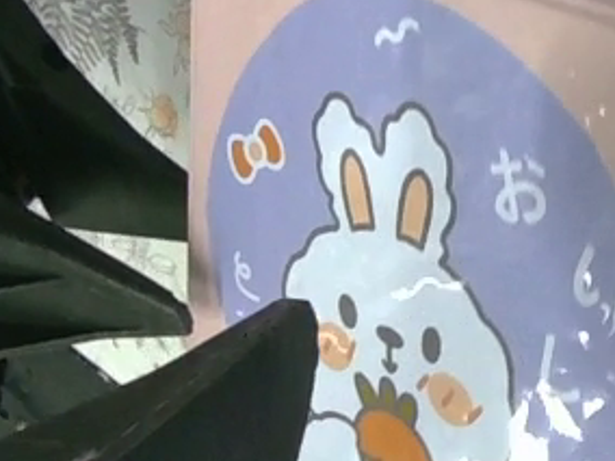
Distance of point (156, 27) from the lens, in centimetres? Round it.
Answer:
about 40cm
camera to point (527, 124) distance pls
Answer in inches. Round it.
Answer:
about 7in
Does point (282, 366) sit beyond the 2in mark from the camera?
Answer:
yes
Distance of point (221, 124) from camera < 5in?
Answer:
no
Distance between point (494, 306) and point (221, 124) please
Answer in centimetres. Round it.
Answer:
about 11cm
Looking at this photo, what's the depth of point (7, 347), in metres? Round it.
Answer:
about 0.31m
